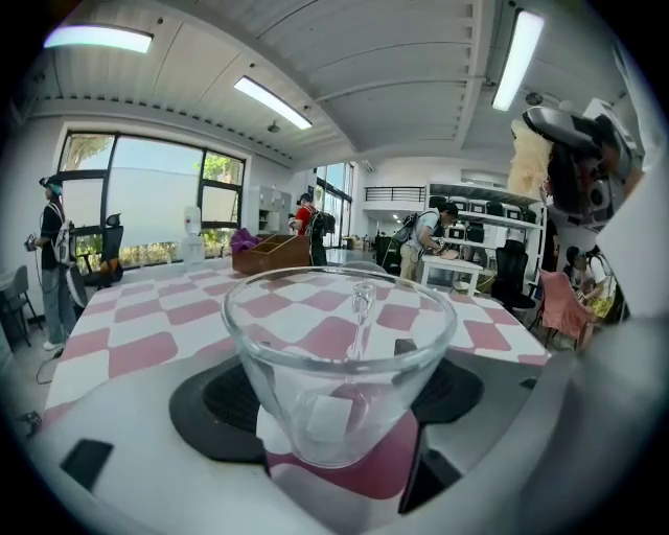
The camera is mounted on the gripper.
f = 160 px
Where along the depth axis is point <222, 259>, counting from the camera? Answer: Around 2.63 m
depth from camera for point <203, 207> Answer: Around 2.44 m
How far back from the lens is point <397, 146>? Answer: Around 2.51 m
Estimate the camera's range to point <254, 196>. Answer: Around 2.80 m
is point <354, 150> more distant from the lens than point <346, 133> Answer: Yes
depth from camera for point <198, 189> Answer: Around 2.23 m
